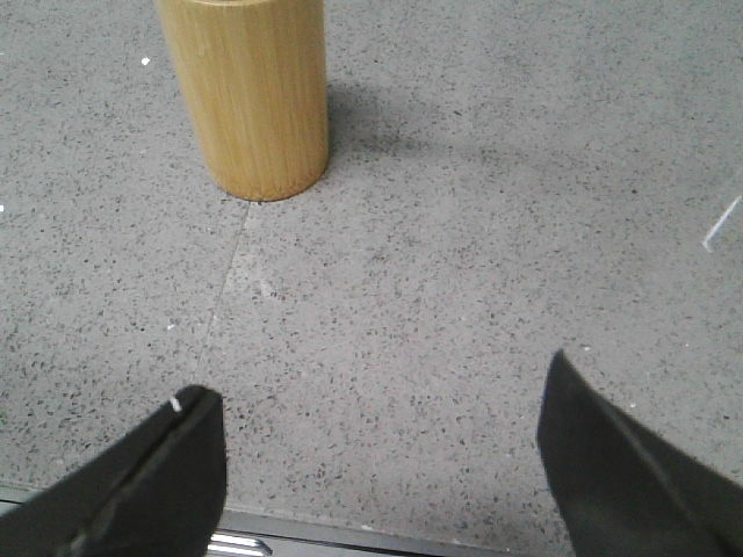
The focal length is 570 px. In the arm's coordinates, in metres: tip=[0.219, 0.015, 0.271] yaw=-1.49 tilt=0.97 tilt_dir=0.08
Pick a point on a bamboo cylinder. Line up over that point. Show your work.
Bamboo cylinder: pixel (249, 57)
Going straight down, the gripper lands at: (384, 554)
Offset right in the image ≈ -0.058 m
Offset up in the image ≈ 0.194 m
Image right, in the arm's axes = (cos(yaw), sin(yaw)) = (cos(-1.49), sin(-1.49)) = (0.081, -0.997)
Image up, in the arm's axes = (-sin(yaw), cos(yaw)) = (0.997, 0.081)
Move = offset right × image right + offset up × image up = -0.058 × (0.081, -0.997) + 0.194 × (0.997, 0.081) = (0.189, 0.074) m
Target = tip + move = (0.219, 0.015) + (0.189, 0.074) = (0.408, 0.089) m
Distance to move = √(0.189² + 0.074²) = 0.203 m
Already lined up (within 0.02 m)? 0.203 ≥ 0.02, so no
